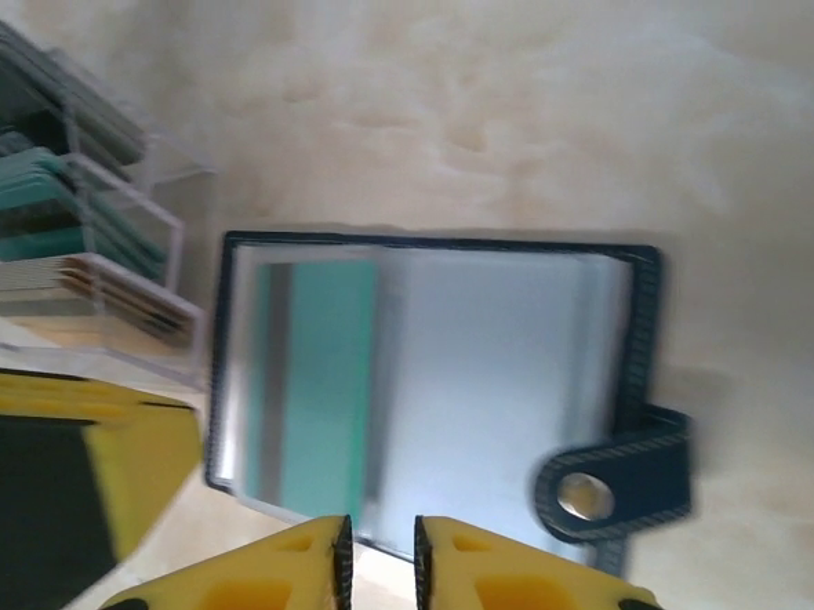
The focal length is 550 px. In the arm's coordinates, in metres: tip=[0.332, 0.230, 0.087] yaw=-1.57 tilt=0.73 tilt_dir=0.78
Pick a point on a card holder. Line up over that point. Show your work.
Card holder: pixel (611, 483)
Spot straight below the gripper: (514, 472)
Gap right in the picture ~ 0.028 m
Gap up in the picture ~ 0.004 m
Picture right, in the arm's axes = (cos(yaw), sin(yaw)) = (cos(-1.57), sin(-1.57)) = (0.001, -1.000)
Picture up, in the arm's axes = (-sin(yaw), cos(yaw)) = (1.000, 0.001)
Move = gap right * picture right + gap up * picture up = 0.028 * (0.001, -1.000) + 0.004 * (1.000, 0.001) = (0.004, -0.028) m
Target = tip + move = (0.332, 0.230) + (0.004, -0.028) = (0.336, 0.202) m
Length of the move = sqrt(0.004**2 + (-0.028)**2) = 0.028 m
Already lined up (within 0.02 m)? 0.028 >= 0.02, so no
